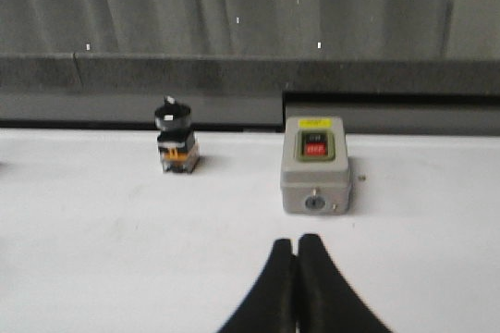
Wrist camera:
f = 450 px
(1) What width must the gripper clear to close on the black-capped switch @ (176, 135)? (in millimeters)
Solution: 34 millimeters.
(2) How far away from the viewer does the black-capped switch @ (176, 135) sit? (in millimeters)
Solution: 434 millimeters.
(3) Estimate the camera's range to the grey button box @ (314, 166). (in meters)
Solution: 0.376 meters.
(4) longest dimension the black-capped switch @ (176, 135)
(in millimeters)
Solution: 75 millimeters.
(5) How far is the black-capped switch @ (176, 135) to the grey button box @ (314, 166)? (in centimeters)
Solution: 14.4 centimeters.
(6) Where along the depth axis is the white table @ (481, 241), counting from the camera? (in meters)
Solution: 0.367 meters.
